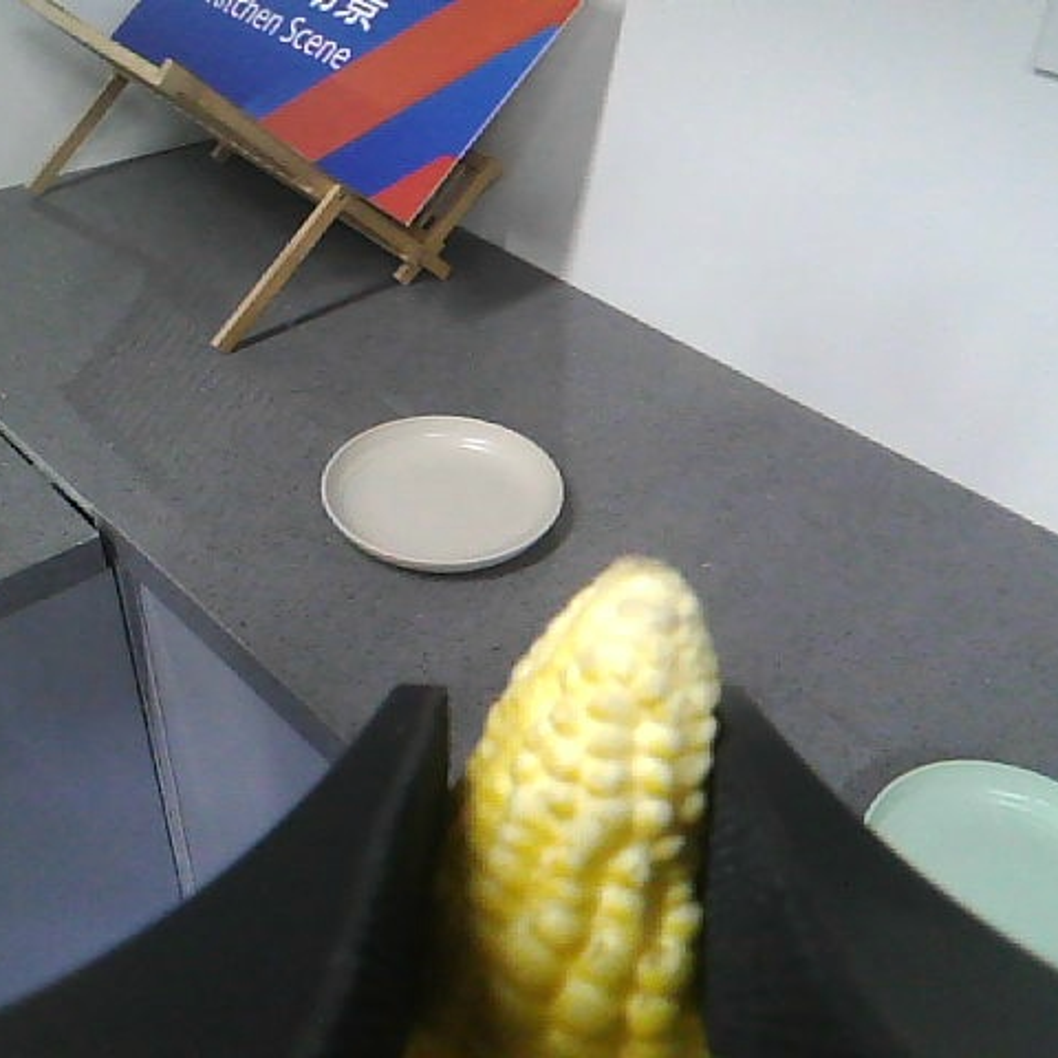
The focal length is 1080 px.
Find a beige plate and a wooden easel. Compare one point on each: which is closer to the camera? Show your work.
Beige plate: pixel (444, 492), depth ~ 87.7 cm
Wooden easel: pixel (311, 181), depth ~ 101.4 cm
Depths: 87.7 < 101.4
Answer: beige plate
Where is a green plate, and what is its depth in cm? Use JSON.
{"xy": [1037, 893], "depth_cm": 62.6}
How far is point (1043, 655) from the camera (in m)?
0.78
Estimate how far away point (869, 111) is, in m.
0.90
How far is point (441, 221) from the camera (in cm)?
118.0
